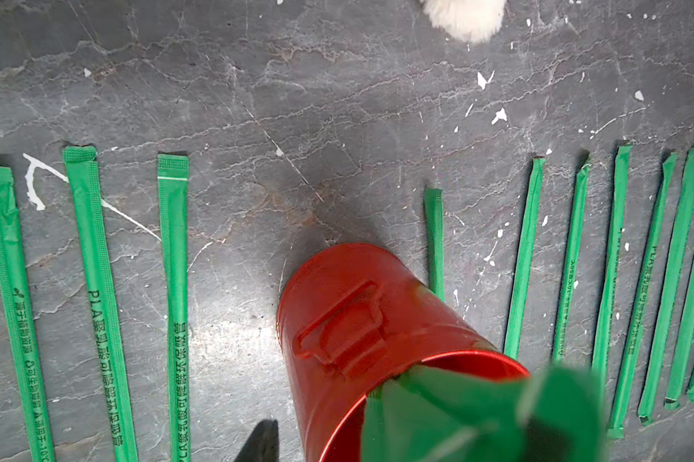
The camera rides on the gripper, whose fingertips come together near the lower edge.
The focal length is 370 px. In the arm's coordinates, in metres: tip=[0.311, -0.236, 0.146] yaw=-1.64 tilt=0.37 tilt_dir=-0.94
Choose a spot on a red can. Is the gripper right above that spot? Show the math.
Red can: at (363, 322)
Spot straight below the gripper: (274, 273)
Error right in the picture ≈ 0.025 m
Error up in the picture ≈ 0.005 m (as if seen from straight overhead; perspective puts the point's pixel below the landing spot)
Picture right, in the arm's axes = (cos(yaw), sin(yaw)) = (cos(-1.64), sin(-1.64)) = (-0.069, -0.998)
Picture up, in the arm's axes = (-sin(yaw), cos(yaw)) = (0.998, -0.069)
Move = error right × picture right + error up × picture up = 0.025 × (-0.069, -0.998) + 0.005 × (0.998, -0.069) = (0.003, -0.025) m
Goal = tip + move = (0.311, -0.236) + (0.003, -0.025) = (0.314, -0.261) m
Length of the move = √(0.003² + (-0.025)²) = 0.025 m
Lined up (within 0.02 m)? 0.025 ≥ 0.02, so no
